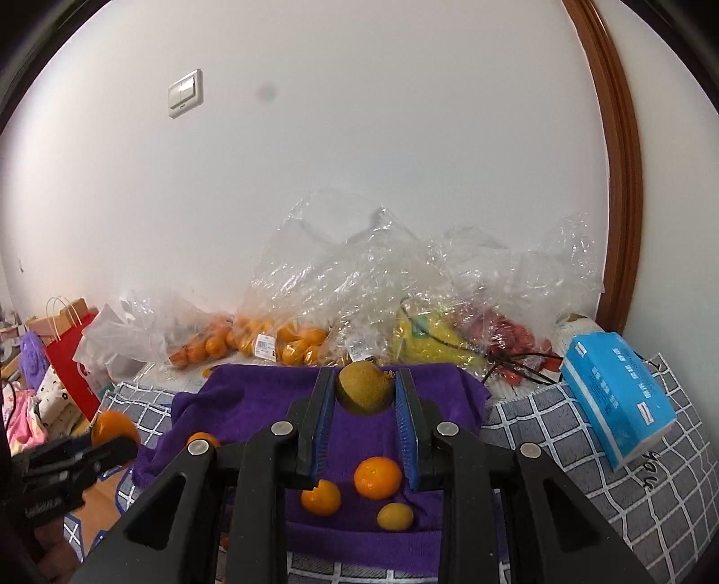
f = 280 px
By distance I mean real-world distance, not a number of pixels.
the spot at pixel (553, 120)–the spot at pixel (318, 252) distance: 462mm
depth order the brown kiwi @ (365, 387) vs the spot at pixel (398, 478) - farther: the spot at pixel (398, 478)
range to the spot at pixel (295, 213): 342mm
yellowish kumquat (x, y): (394, 517)
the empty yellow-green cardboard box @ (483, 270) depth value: not found
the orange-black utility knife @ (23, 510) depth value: no orange-black utility knife in view
